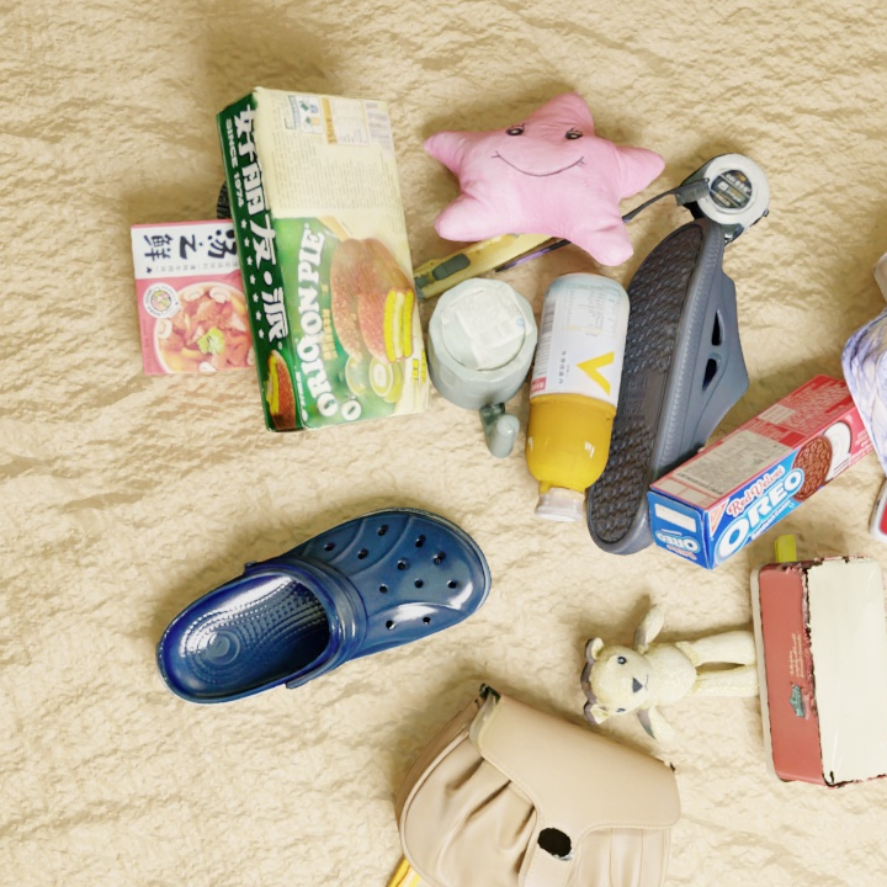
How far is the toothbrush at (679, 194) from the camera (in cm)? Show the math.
Edge pixels: (497, 272), (707, 180)
Actual span across the view ~ 18.6 cm
Span in the image = sqrt((707 - 497)**2 + (272 - 180)**2) = 229 px
Focal length ~ 1130 px
Depth = focal length * actual span / span in the image = 1130 * 18.6 / 229 = 91.8 cm
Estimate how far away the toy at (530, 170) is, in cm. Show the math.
Edge pixels: (429, 154), (660, 156)
Actual span across the view ~ 18.4 cm
Span in the image = sqrt((660 - 429)**2 + (156 - 154)**2) = 231 px
Depth = focal length * actual span / span in the image = 1130 * 18.4 / 231 = 90.0 cm
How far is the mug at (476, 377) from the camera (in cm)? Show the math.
Edge pixels: (517, 291), (487, 449)
Actual span across the view ~ 12.2 cm
Span in the image = sqrt((517 - 487)**2 + (449 - 291)**2) = 161 px
Depth = focal length * actual span / span in the image = 1130 * 12.2 / 161 = 85.6 cm
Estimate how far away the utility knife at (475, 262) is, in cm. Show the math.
Edge pixels: (417, 295), (552, 236)
Actual span across the view ~ 11.9 cm
Span in the image = sqrt((552 - 417)**2 + (295 - 236)**2) = 147 px
Depth = focal length * actual span / span in the image = 1130 * 11.9 / 147 = 91.5 cm
